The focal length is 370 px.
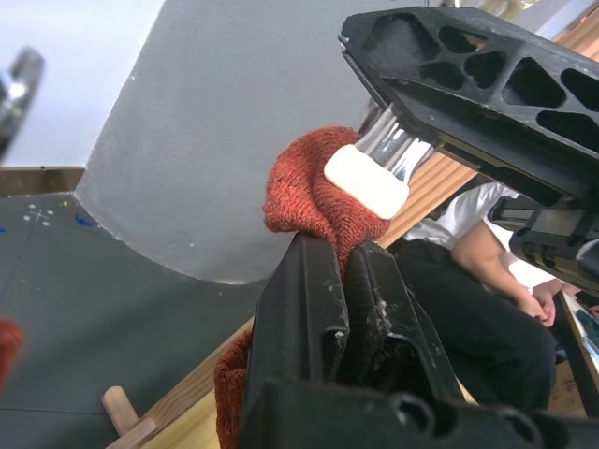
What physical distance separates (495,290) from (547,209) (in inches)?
40.26

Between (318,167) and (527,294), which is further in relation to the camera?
(527,294)

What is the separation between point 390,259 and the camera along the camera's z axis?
0.081m

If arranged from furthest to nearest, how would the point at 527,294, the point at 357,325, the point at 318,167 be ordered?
the point at 527,294 > the point at 318,167 > the point at 357,325

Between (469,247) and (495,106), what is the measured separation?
1009 mm

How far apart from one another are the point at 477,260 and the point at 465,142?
39.69 inches

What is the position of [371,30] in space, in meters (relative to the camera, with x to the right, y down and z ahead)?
(0.017, -0.049, 0.091)

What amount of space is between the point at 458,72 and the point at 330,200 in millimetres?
40

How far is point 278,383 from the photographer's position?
48 millimetres

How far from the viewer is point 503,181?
9.3cm

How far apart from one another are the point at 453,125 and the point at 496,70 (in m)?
0.016

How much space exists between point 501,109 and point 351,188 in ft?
0.118

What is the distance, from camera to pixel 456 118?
3.19 inches

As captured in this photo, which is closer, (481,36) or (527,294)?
(481,36)

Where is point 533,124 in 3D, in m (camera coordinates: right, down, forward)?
(0.048, -0.021, 0.074)

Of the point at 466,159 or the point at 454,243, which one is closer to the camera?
the point at 466,159

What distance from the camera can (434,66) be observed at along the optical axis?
0.273ft

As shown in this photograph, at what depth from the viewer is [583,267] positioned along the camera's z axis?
78 mm

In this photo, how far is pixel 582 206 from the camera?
0.078 metres

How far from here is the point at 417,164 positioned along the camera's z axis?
88 millimetres

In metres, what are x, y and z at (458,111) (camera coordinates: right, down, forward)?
(0.035, -0.026, 0.081)

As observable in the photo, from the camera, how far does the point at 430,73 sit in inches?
3.33

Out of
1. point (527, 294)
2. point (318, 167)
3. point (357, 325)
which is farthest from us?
point (527, 294)
